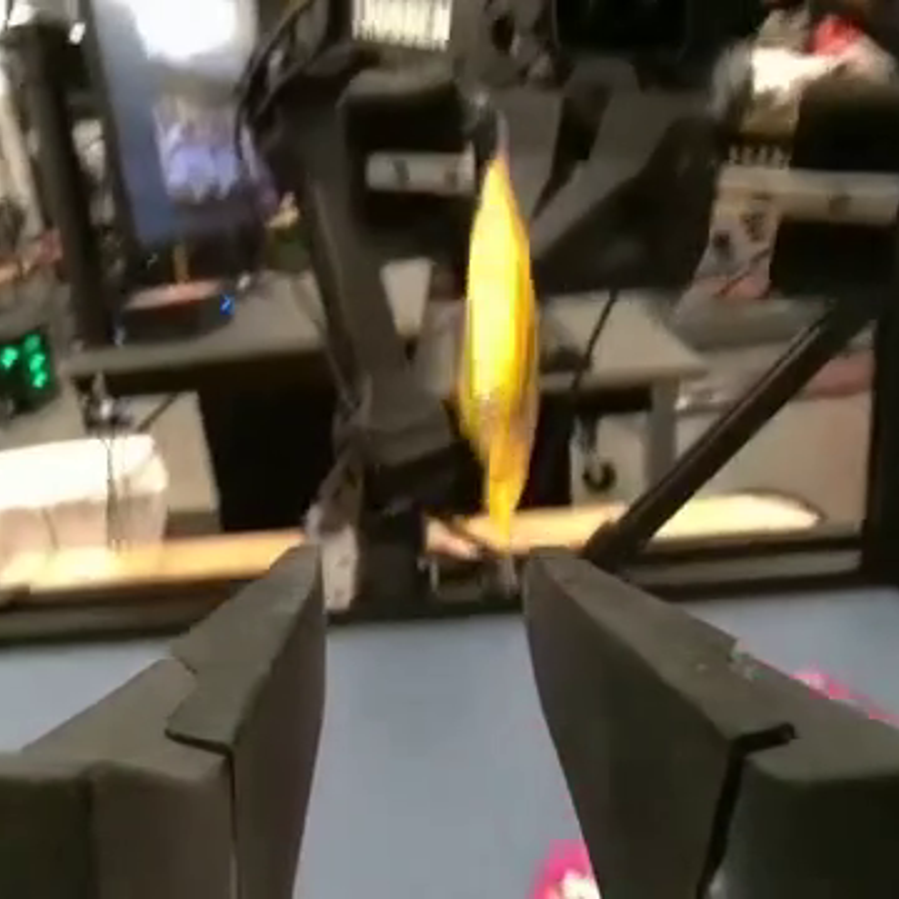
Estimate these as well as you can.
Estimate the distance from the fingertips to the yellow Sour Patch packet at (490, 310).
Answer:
about 9.5 centimeters
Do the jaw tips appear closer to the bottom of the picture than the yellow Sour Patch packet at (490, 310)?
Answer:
yes
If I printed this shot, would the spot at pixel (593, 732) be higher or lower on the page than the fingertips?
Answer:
lower
